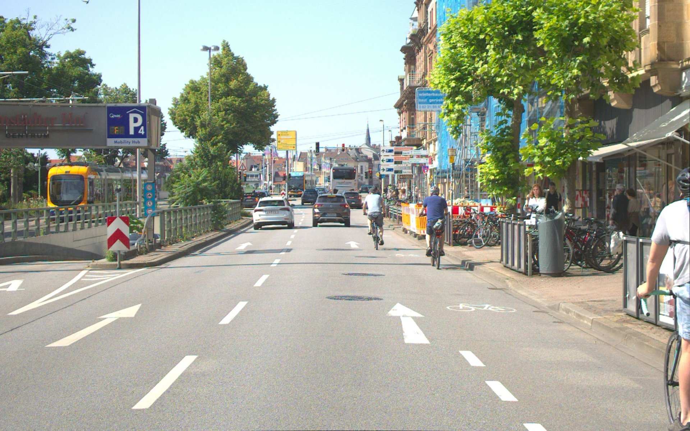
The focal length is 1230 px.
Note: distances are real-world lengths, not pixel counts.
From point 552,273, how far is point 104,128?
50.6 feet

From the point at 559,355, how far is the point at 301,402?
156 inches

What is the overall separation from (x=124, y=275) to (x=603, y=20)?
10646 millimetres

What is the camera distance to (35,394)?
9.93 metres

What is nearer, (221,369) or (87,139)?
(221,369)

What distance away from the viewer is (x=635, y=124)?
108ft

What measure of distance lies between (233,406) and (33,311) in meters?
8.72

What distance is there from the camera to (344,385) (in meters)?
9.98

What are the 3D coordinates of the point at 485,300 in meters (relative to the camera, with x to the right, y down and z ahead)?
(2.18, 1.36, 18.80)

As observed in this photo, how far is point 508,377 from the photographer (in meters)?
10.8

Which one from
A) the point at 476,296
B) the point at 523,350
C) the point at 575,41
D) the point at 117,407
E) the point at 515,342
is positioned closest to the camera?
the point at 117,407

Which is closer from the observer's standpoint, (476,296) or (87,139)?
(476,296)

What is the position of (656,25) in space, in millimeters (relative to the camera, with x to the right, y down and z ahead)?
(7486, -4393, 29368)

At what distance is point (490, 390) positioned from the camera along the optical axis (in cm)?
1001

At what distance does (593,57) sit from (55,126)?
15266mm

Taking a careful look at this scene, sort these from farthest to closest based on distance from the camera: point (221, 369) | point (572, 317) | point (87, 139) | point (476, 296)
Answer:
point (87, 139) → point (476, 296) → point (572, 317) → point (221, 369)

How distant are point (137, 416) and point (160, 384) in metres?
1.47

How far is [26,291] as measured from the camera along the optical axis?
20859 mm

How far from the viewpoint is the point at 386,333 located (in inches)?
547

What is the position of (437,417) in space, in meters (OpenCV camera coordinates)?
(0.66, 1.44, 8.64)

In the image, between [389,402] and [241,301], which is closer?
[389,402]

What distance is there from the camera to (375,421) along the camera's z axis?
8495mm

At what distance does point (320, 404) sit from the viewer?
909 cm
